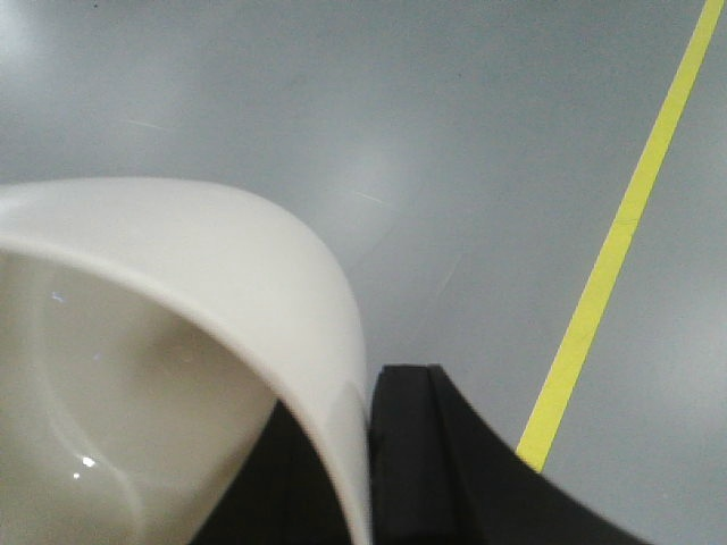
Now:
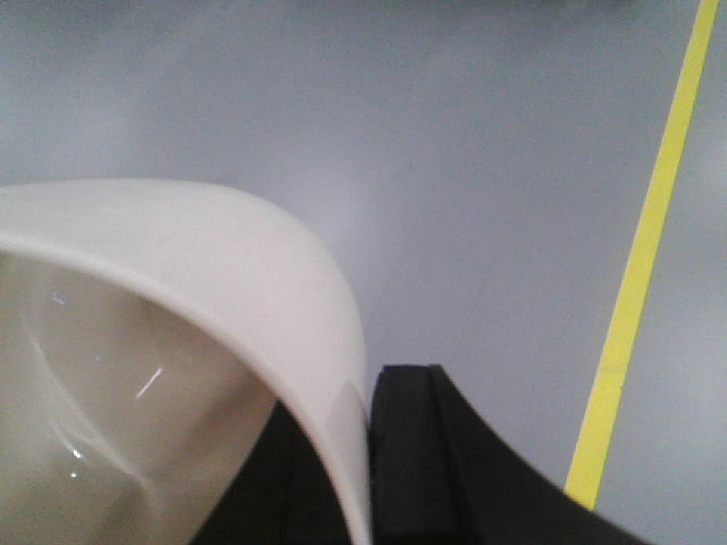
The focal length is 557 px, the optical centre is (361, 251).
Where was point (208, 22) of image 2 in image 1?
out of view
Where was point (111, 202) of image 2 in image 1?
moved
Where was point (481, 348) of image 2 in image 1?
[526, 267]
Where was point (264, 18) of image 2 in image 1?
out of view
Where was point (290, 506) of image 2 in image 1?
on the gripper
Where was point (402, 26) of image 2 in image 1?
out of view
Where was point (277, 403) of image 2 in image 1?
on the gripper
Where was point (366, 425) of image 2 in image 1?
on the gripper
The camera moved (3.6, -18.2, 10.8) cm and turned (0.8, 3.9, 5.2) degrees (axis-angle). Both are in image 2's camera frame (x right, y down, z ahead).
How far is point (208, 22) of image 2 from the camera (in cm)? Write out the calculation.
In image 1: out of view, so can't triangulate
Depth by eye ≈ 203.2 cm
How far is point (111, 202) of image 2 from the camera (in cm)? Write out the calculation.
In image 1: it moved, so can't triangulate
Depth by eye ≈ 11.6 cm
